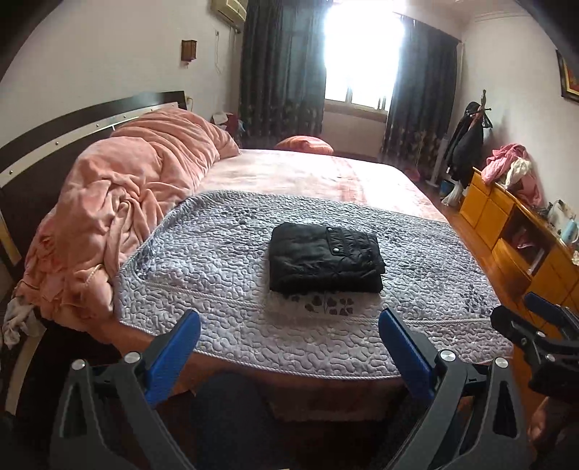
Q: Between the crumpled pink duvet @ (133, 195) and point (268, 389), which is further from where the shot was taken?
A: the crumpled pink duvet @ (133, 195)
Q: Range to the point @ (323, 257)? [inches]
A: 22.8 in
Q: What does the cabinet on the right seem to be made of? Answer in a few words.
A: Yellowish-brown wood
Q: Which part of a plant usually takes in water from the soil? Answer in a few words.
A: The roots
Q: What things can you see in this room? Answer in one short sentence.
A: I can see a bed with pink and grey bedding, a folded black item, dark curtains, a window and wooden furniture.
Q: Which is further into the scene, point (325, 278) or point (343, 244)?
A: point (343, 244)
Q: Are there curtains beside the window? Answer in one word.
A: Yes
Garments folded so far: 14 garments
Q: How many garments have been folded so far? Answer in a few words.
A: 14 garments
